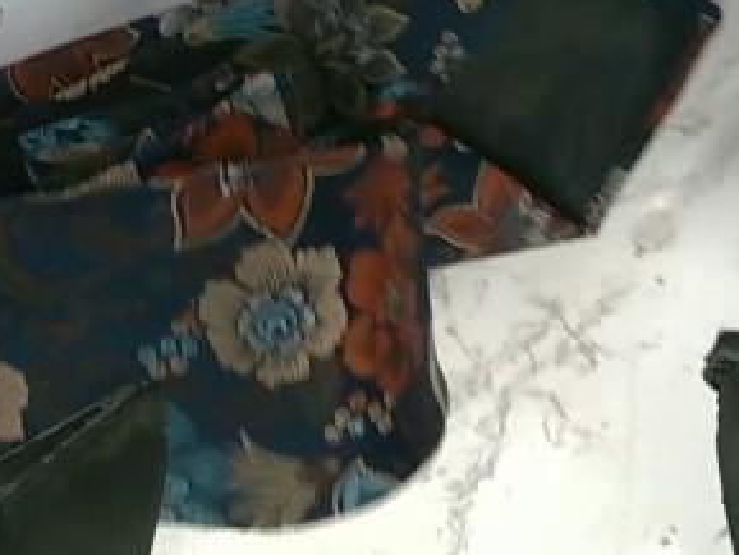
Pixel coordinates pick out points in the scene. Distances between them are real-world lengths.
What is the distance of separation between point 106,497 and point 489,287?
0.485 feet

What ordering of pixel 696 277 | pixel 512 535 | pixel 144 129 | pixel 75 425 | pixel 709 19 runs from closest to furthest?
pixel 75 425
pixel 144 129
pixel 709 19
pixel 696 277
pixel 512 535

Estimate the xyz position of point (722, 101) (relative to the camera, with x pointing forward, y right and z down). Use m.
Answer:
(0.240, 0.086, -0.043)

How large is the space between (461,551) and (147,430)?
0.188m

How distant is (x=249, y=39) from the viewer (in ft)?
0.655

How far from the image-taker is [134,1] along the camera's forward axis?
0.203 metres

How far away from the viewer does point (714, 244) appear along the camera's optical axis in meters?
0.263

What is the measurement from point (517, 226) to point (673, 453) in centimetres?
11.4

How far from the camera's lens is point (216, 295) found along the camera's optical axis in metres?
0.161

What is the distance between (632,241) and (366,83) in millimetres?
90

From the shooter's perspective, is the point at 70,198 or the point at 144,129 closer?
the point at 70,198

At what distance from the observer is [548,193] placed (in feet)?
0.763

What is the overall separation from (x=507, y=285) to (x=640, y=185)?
0.042m

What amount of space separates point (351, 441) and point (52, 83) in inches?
3.70

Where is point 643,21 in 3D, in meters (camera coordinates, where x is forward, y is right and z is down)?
(0.216, 0.060, -0.056)

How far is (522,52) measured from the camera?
215 mm

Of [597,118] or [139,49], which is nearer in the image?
[139,49]

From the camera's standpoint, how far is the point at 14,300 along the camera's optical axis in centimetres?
16.6

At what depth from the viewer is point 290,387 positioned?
0.165 meters

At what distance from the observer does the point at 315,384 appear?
0.165 metres

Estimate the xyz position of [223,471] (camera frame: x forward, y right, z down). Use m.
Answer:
(0.170, -0.024, 0.032)

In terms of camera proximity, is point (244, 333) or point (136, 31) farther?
point (136, 31)

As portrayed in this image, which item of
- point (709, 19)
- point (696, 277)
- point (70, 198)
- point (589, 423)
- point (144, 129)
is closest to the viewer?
point (70, 198)
